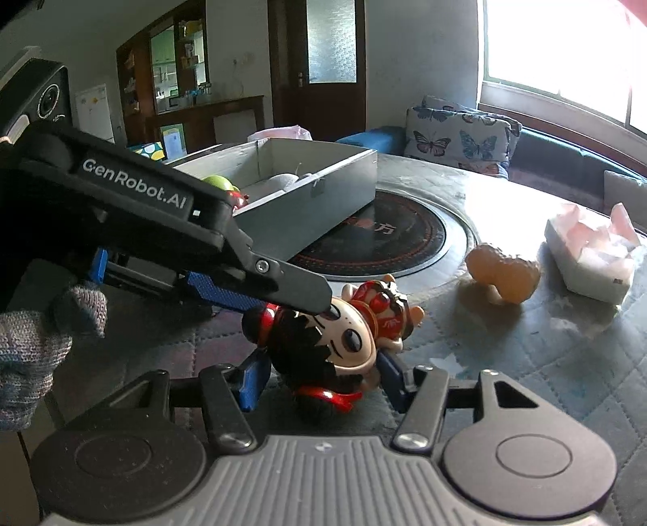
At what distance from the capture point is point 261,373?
0.11 m

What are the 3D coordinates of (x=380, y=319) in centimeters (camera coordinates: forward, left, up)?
(14.4, -2.9, -2.2)

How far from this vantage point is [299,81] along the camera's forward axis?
2231 millimetres

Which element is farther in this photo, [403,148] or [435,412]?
[403,148]

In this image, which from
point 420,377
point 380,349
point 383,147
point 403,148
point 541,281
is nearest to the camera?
point 420,377

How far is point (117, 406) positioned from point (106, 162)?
6.7 cm

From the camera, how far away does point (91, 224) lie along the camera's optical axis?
7.1 cm

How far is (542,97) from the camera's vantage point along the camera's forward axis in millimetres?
1558

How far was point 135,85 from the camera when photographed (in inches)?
116.71

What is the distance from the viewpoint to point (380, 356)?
4.85 inches

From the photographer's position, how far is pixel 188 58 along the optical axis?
2.44 m

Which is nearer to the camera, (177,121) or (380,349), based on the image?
(380,349)

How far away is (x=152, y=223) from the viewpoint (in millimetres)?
74

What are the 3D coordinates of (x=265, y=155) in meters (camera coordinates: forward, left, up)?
(0.441, 0.089, 0.188)

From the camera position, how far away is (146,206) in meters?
0.07

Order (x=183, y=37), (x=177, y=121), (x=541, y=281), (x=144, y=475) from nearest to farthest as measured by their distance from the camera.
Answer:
(x=144, y=475)
(x=541, y=281)
(x=177, y=121)
(x=183, y=37)

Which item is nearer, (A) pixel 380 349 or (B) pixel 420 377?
(B) pixel 420 377

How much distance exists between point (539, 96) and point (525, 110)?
0.655ft

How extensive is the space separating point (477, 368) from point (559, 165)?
1.84 m

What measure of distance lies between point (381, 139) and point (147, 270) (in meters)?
1.48

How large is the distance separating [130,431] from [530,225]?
0.46m

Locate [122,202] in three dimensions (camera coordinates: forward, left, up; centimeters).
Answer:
(6.7, 5.4, 1.9)

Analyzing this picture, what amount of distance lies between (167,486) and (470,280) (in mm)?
270
